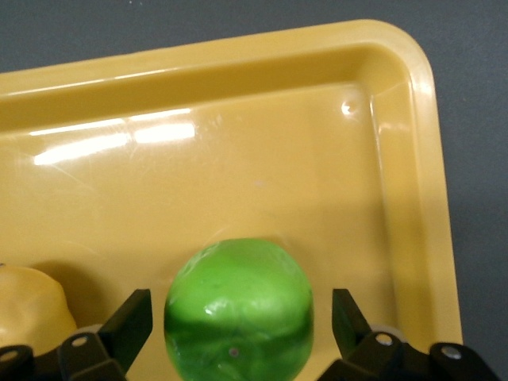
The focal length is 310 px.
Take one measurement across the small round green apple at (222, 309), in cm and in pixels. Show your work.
Real span ≈ 6.8 cm
Edges: (164, 309), (313, 309)
Span in the image = 313 - 164 = 149 px
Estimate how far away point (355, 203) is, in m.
0.189
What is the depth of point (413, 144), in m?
0.164
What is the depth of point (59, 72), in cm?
15.8
